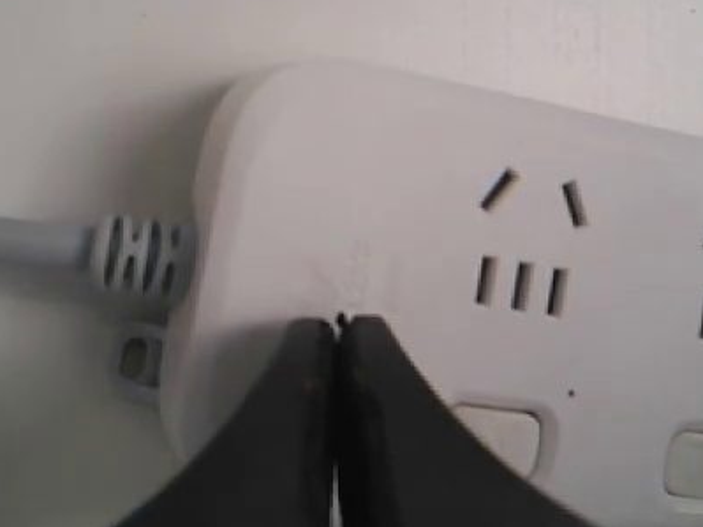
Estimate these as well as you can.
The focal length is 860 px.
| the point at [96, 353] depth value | 0.147 meters |
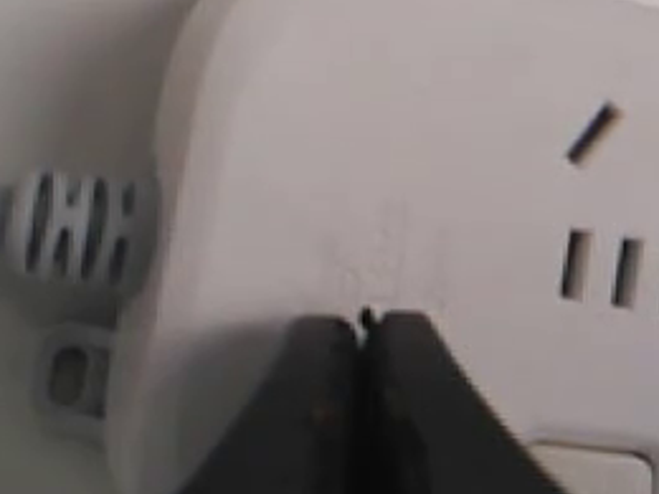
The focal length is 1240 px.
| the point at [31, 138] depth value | 0.146 meters |
